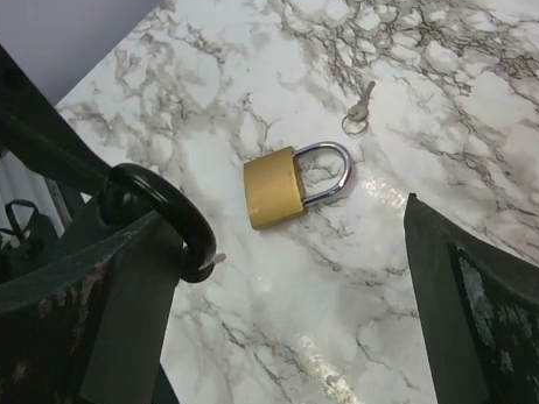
the key near <359, 111> approach depth from fingertips ... 21.9 cm.
the key near <359, 111> offset left or right of the fingertips ... Right by 5.1 cm.
the brass padlock offset from the jaw tips along pointing direction ... 15.7 cm.
the brass padlock left-right offset from the fingertips ... Left by 2.6 cm.
